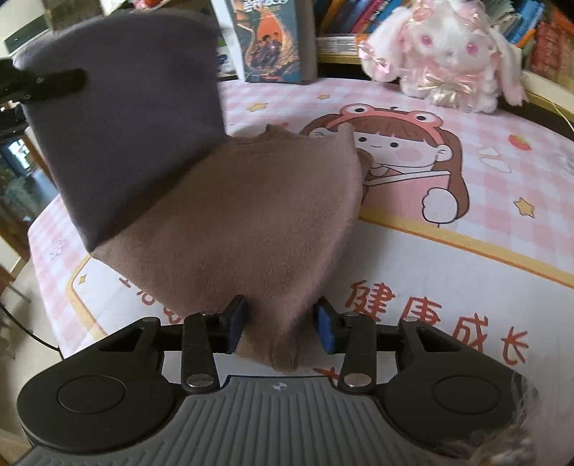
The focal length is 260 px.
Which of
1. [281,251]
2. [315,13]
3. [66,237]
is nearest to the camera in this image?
[281,251]

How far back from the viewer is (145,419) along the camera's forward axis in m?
0.038

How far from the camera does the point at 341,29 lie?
40.9 centimetres

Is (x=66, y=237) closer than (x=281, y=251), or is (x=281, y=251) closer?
(x=281, y=251)

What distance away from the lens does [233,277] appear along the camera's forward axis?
14.5 centimetres

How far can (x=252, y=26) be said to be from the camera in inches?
16.16

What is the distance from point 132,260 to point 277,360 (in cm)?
12.1

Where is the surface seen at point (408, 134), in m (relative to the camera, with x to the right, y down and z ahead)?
(0.150, -0.120, 0.265)

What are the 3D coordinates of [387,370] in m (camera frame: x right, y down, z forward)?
(0.056, 0.067, 0.116)

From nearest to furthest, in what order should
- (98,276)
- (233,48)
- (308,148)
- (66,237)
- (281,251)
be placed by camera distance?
(281,251), (308,148), (98,276), (66,237), (233,48)

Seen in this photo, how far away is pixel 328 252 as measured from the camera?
0.459ft

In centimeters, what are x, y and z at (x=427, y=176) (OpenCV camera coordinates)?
(14.0, -5.8, 21.7)

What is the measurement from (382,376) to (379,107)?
0.334m

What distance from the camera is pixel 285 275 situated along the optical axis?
0.140 meters

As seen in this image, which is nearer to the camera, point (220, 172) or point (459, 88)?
point (220, 172)

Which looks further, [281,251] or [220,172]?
[220,172]

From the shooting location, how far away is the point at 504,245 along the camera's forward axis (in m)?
0.153

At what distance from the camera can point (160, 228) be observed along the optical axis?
7.10 inches

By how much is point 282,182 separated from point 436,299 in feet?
0.432

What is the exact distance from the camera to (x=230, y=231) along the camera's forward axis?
16.7 cm

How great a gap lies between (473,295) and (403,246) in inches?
2.50

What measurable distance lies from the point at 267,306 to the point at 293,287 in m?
0.016

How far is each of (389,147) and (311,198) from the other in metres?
0.148
